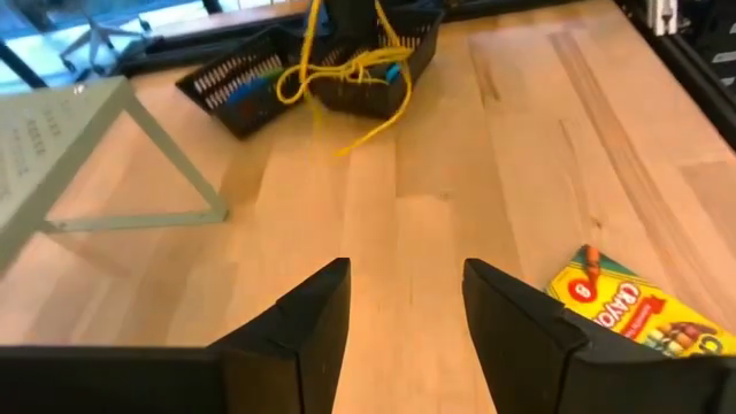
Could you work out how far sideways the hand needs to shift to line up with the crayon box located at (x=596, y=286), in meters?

I'd say 0.141 meters to the right.

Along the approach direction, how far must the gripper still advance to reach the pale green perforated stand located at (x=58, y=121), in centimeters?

Around 14.1 centimeters to go.

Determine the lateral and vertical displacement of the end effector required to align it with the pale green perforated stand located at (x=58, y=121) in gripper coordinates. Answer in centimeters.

Go 20.9 centimeters to the left and 2.9 centimeters up.

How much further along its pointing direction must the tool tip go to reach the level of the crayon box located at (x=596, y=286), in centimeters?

Close to 12.1 centimeters.

